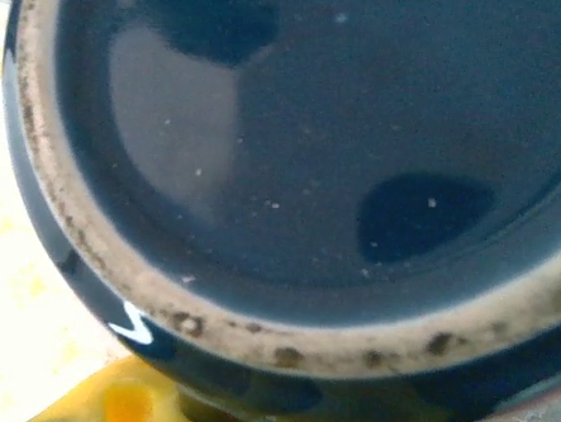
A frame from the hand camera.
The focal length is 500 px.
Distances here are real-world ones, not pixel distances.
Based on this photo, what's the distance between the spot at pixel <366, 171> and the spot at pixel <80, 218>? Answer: 36 millimetres
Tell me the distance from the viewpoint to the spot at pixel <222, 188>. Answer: 61 millimetres
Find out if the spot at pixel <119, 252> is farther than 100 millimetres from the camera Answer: No
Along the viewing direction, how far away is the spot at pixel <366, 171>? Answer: 60 millimetres
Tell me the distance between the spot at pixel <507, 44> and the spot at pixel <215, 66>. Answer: 36 millimetres
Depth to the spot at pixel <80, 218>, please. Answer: 62 millimetres
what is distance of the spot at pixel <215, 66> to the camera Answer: 63 millimetres
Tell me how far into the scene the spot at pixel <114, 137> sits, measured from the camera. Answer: 64 millimetres
